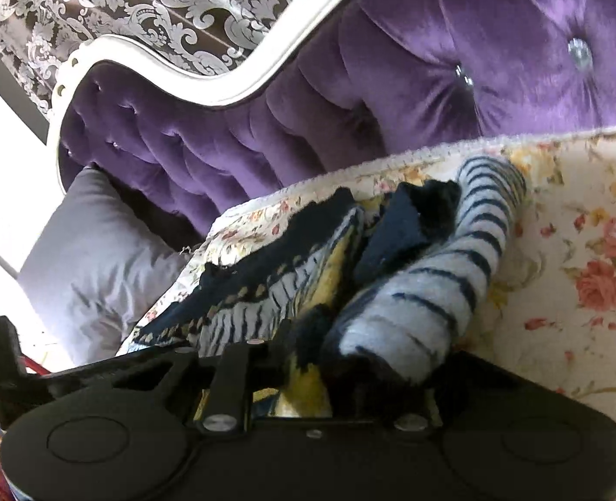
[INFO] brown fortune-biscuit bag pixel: not in frame
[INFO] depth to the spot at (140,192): 59.9 cm
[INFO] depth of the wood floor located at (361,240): wood floor not found
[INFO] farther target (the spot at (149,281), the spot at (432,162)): the spot at (149,281)
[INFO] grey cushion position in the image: (88,265)
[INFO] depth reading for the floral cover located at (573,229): 11.1 cm
